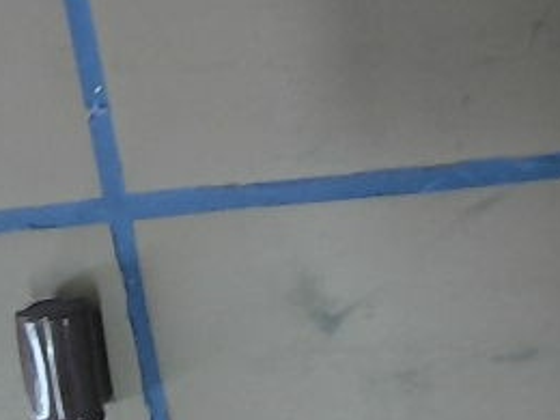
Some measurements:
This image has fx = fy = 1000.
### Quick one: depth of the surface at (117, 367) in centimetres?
42.1cm

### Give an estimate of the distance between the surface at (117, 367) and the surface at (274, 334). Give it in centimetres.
7.0cm

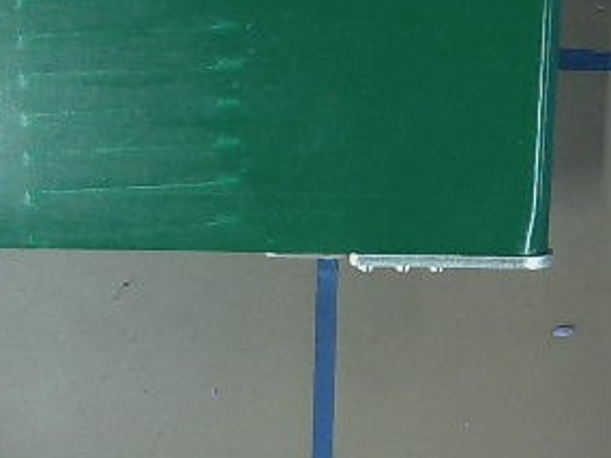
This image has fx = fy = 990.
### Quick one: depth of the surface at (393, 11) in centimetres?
37.2cm

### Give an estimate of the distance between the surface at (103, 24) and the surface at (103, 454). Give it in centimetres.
22.1cm

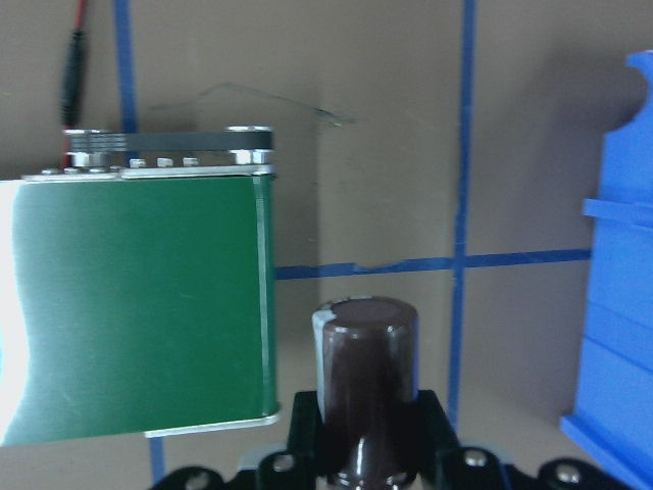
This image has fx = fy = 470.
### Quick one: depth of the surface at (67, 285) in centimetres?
26.1cm

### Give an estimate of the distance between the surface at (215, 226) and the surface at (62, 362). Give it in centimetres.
11.7cm

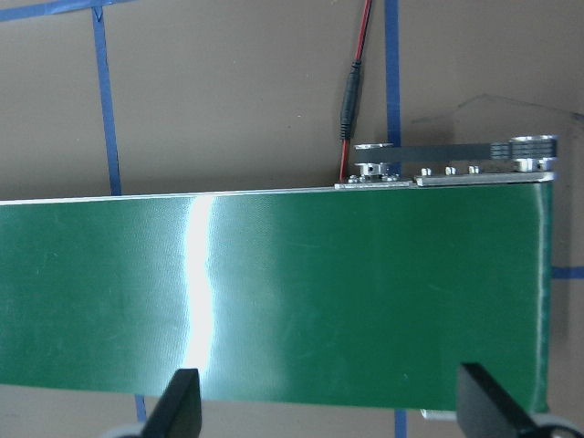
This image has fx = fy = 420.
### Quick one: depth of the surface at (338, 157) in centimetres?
33.6cm

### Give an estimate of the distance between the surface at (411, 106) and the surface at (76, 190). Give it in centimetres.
30.1cm

